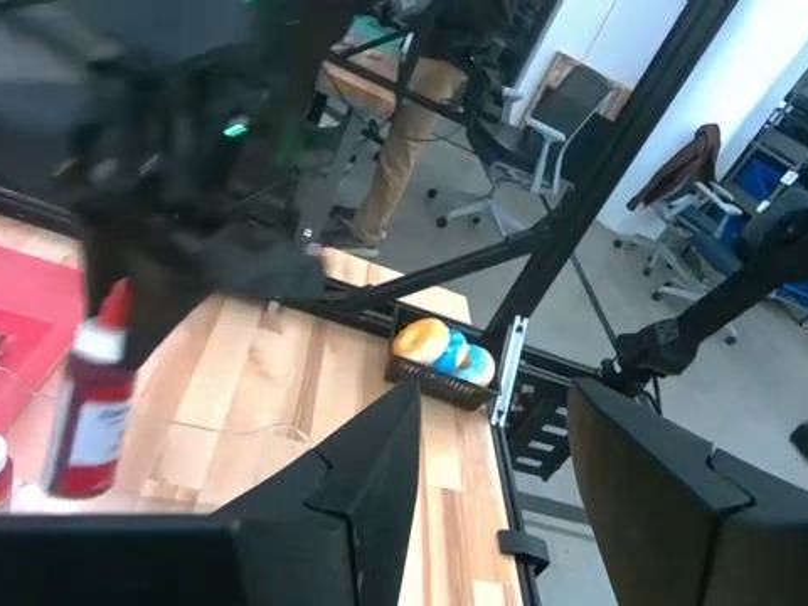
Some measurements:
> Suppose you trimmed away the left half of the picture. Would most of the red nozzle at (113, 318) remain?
no
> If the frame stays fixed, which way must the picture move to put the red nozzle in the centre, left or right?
right
